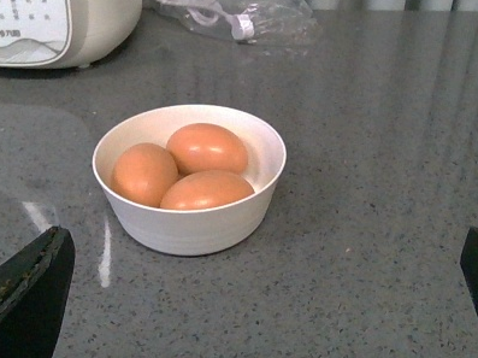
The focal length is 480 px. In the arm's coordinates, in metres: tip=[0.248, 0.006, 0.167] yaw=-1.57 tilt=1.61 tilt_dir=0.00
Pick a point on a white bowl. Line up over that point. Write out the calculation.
White bowl: at (201, 232)
Where the gripper would land: below the image
Offset right in the image: about -0.021 m
Offset up in the image: about 0.126 m
Image right, in the arm's axes = (cos(yaw), sin(yaw)) = (cos(-1.57), sin(-1.57)) = (0.001, -1.000)
Image up, in the arm's axes = (-sin(yaw), cos(yaw)) = (1.000, 0.001)
Move = offset right * image right + offset up * image up = -0.021 * (0.001, -1.000) + 0.126 * (1.000, 0.001) = (0.126, 0.021) m
Target = tip + move = (0.248, 0.006) + (0.126, 0.021) = (0.374, 0.027) m
Distance to move = sqrt(0.126^2 + 0.021^2) = 0.128 m
Already lined up (within 0.02 m)? 0.128 >= 0.02, so no
